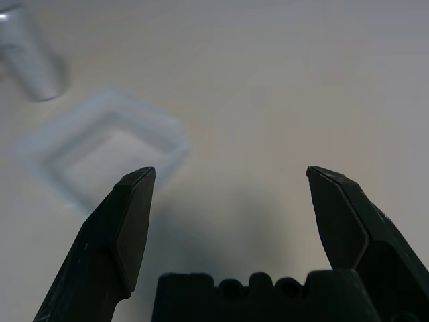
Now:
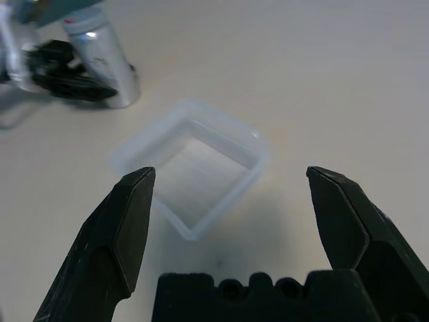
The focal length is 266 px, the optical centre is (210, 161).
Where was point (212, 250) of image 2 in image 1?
hidden
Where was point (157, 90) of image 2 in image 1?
[86, 83]
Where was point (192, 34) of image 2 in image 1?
[130, 28]
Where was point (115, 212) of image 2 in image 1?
on the gripper
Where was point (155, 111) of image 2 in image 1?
[82, 103]
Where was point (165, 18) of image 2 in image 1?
[105, 11]
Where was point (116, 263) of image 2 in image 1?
on the gripper
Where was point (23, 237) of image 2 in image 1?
out of view
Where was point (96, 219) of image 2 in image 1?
on the gripper
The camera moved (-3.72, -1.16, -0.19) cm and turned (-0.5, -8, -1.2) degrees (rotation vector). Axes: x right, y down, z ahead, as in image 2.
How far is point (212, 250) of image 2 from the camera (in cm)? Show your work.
Same point in image 1: hidden, so can't triangulate
Depth ~ 19.5 cm
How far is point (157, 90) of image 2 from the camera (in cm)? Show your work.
Same point in image 1: (86, 83)
Lens distortion: small
Corrected for the turn = (86, 83) rotated by (0.5, 8, 1.2) degrees = (130, 83)
Disparity in x = 130 - 157 = -27 px
Pixels from centre = 130 - 210 = -80 px
Depth = (focal length * move right - pixels from centre * move ahead) / disparity = (266 * (-3.72) - (-80) * (-0.19)) / (-27) = (-989.52 - 15.2) / (-27) = -1004.72 / (-27) = 37.2 cm
